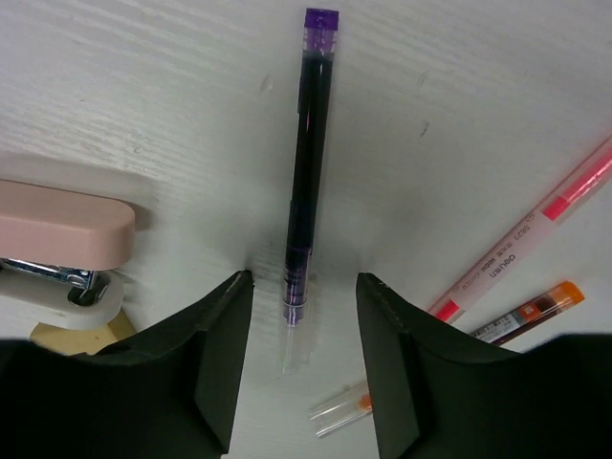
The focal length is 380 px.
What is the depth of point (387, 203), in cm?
13.7
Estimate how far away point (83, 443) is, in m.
0.046
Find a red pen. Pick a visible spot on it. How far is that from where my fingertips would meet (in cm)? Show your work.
Where the fingertips would meet: at (302, 280), depth ≈ 14.9 cm
Red pen: at (594, 171), depth ≈ 13.1 cm
Forward = object depth − fingertip depth = 13.1 − 14.9 = -1.8 cm
Right of the fingertips ≈ 10.3 cm
Down from the fingertips ≈ -4.1 cm
Straight-line distance = √(forward² + right² + down²) = √((-1.8)² + 10.3² + (-4.1)²) = 11.2 cm
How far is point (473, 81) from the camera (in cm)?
11.7
